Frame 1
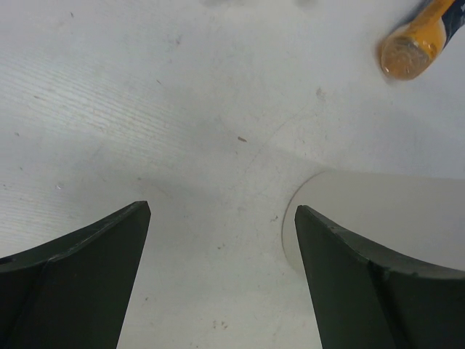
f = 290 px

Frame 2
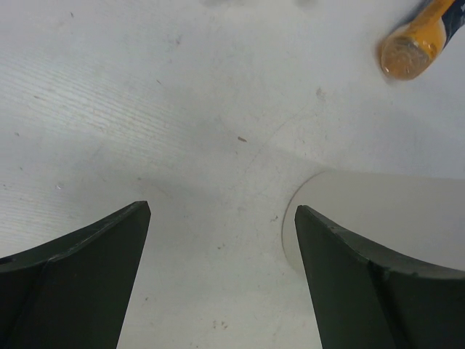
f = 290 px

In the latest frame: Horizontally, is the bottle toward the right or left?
Right
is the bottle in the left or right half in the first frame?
Right
